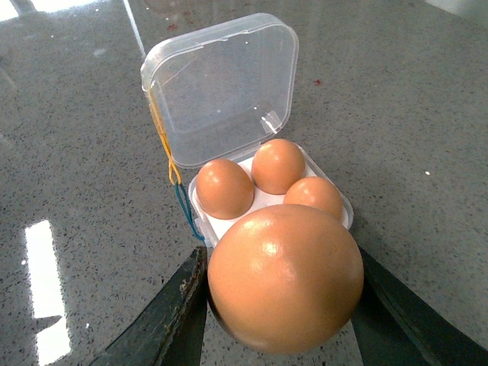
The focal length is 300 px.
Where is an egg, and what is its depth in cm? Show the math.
Position in the image: (285, 267)
Edges: (208, 279), (363, 279)
Apparent span = 363 - 208 = 155 px
Actual span ≈ 4.1 cm
Distance = focal length · actual span / apparent span = 300 · 4.1 / 155 = 7.9 cm
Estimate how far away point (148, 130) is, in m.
0.34
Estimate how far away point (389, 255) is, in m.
0.23
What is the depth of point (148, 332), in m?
0.06
